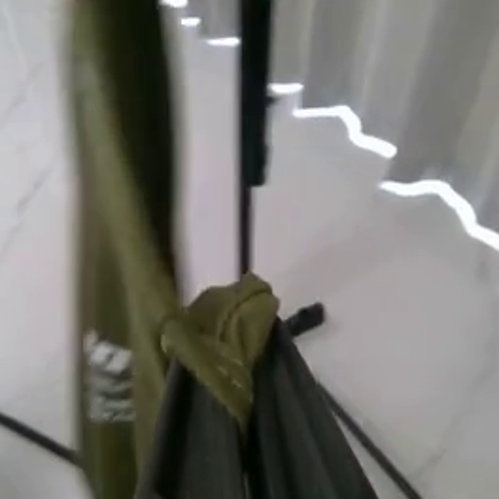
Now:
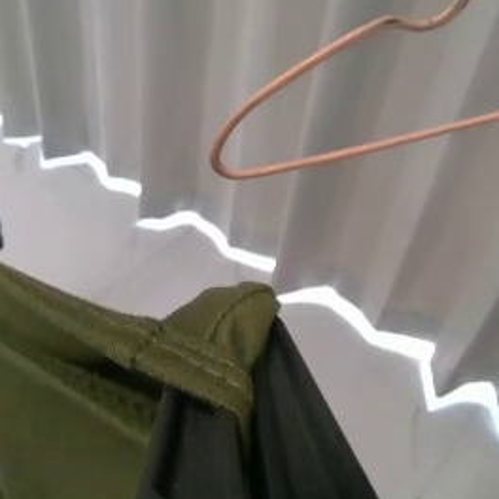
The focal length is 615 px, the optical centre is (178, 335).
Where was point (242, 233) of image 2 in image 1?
[496, 211]
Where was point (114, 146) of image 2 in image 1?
[374, 105]
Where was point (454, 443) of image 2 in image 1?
out of view
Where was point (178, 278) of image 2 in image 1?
[415, 248]
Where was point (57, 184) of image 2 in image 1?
[309, 135]
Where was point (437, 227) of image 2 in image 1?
out of view
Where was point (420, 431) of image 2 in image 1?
out of view
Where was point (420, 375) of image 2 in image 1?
out of view
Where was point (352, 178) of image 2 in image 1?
out of view
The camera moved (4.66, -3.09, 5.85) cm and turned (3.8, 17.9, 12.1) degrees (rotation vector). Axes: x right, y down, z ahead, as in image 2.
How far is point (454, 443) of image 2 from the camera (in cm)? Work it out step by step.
Same point in image 1: out of view, so can't triangulate
Depth ≈ 124.2 cm
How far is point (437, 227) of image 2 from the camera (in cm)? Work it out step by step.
Same point in image 1: out of view, so can't triangulate
Depth ≈ 114.1 cm
